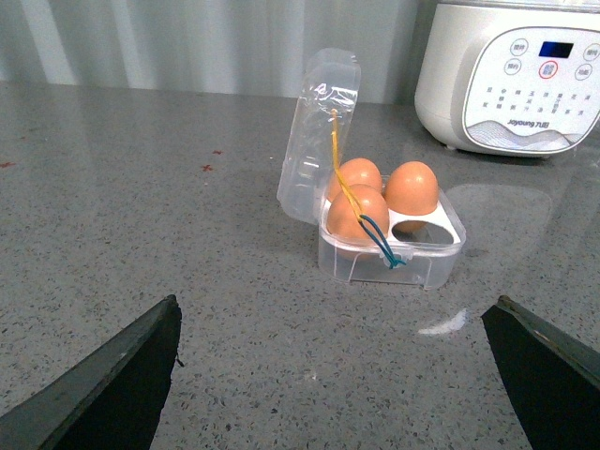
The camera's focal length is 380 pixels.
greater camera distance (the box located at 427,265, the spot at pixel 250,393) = box located at 427,265
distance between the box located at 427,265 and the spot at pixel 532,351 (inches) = 6.3
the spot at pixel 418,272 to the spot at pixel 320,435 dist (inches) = 4.8
